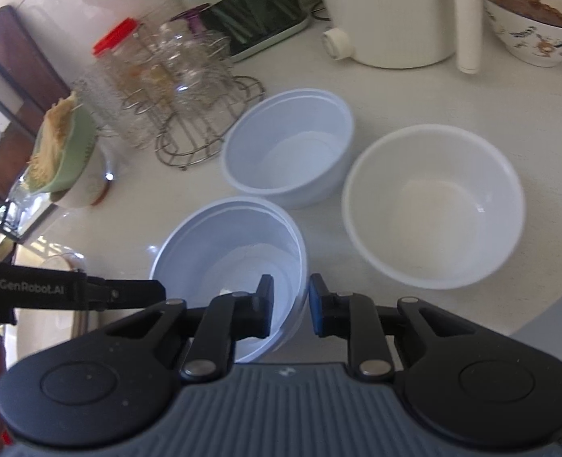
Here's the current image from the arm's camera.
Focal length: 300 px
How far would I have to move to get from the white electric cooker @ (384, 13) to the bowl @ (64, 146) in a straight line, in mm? 396
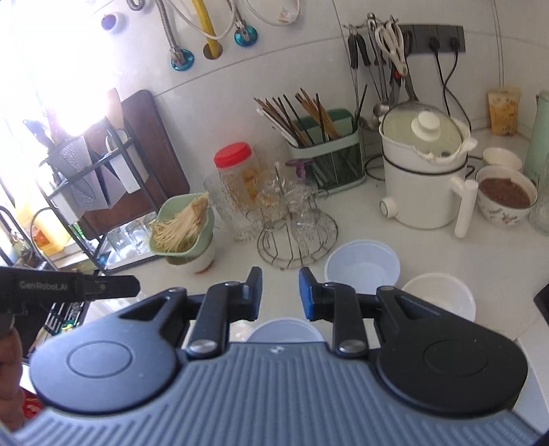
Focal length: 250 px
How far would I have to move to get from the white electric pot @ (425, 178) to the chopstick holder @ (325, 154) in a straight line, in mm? 236
